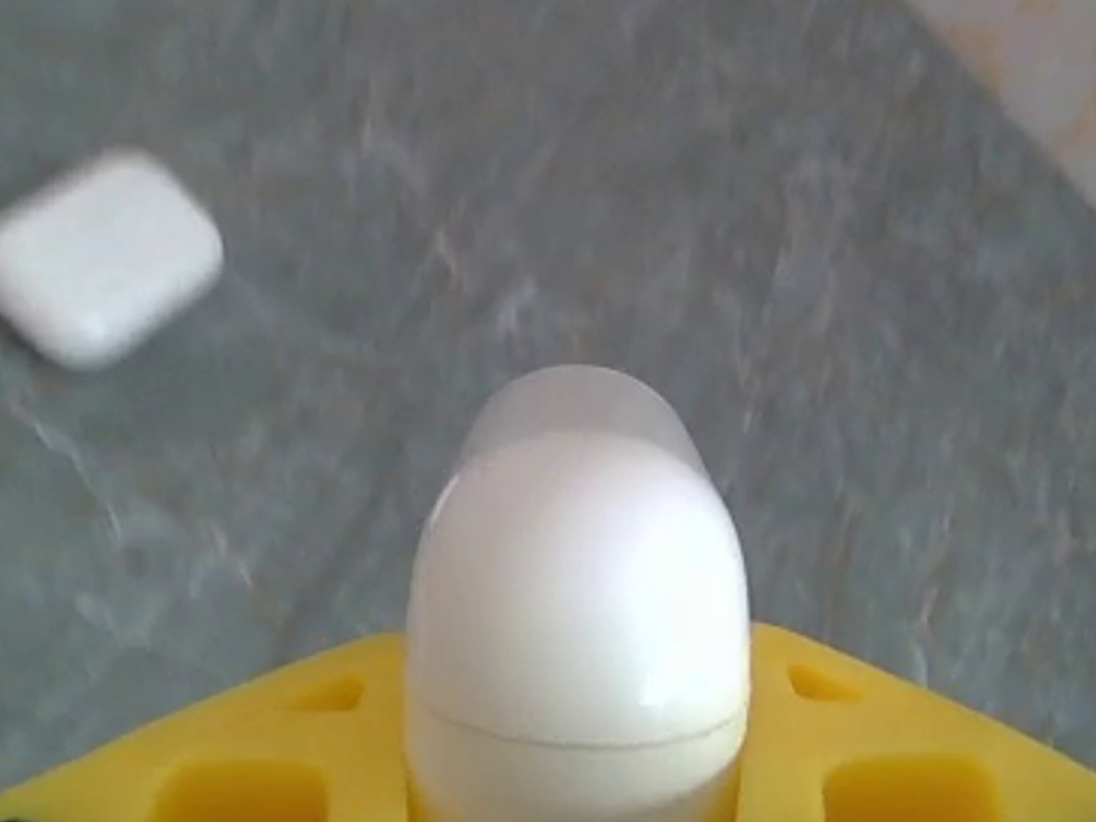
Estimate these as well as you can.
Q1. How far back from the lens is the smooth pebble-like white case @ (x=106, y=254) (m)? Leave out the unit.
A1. 0.302

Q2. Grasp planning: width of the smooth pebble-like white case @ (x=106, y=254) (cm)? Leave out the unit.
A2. 5.7

